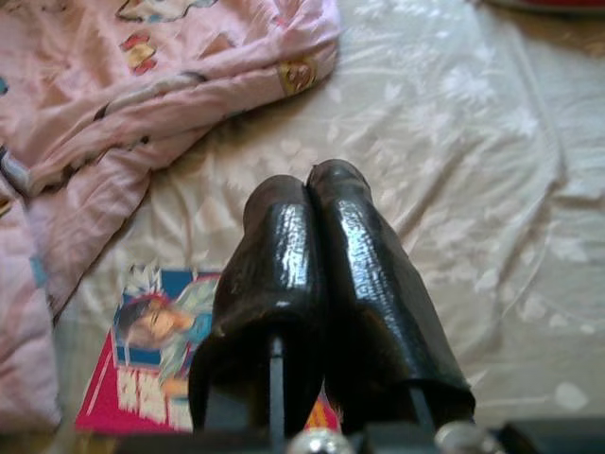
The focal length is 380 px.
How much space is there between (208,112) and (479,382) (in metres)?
0.418

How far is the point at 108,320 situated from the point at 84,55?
495 millimetres

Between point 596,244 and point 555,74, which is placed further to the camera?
point 555,74

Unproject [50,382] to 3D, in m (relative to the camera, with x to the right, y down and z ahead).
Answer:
(-0.208, 0.133, 0.317)

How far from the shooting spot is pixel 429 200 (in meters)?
0.440

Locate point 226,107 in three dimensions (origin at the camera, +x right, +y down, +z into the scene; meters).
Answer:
(-0.096, -0.150, 0.494)

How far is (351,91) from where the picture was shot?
58.3 cm

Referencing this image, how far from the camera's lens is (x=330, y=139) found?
51.4cm

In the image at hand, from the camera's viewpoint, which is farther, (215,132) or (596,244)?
(215,132)

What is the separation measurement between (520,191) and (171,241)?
0.404m

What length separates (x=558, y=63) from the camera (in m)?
0.601

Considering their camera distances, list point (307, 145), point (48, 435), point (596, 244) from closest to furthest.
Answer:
point (48, 435) < point (596, 244) < point (307, 145)

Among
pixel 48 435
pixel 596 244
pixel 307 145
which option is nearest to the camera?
pixel 48 435

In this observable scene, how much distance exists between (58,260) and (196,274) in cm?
13.8

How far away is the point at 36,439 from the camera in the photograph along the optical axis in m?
0.309

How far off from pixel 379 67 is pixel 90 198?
1.546 ft

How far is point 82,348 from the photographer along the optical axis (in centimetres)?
34.9

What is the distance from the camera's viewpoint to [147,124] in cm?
45.0

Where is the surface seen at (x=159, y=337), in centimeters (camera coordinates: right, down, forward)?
(-12.7, 10.3, 34.3)

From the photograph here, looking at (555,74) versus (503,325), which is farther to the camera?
(555,74)

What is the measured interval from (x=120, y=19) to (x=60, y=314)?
1.963 feet

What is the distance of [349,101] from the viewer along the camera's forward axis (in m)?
0.566

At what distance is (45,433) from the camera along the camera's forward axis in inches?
12.25
